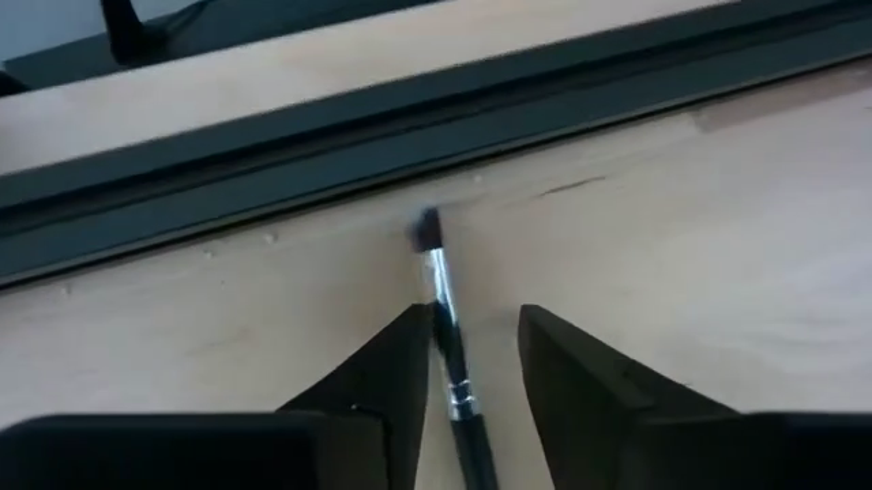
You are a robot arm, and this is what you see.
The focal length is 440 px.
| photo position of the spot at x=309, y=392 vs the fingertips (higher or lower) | Lower. |
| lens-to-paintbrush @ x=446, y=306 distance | 10.9cm. |
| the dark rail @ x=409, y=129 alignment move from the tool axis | Left 1.7cm, up 4.7cm. |
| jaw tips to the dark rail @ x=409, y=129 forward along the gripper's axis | 0.6cm. |
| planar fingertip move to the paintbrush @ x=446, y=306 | Left 0.8cm, up 0.5cm. |
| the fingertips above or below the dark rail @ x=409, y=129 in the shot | Below. |
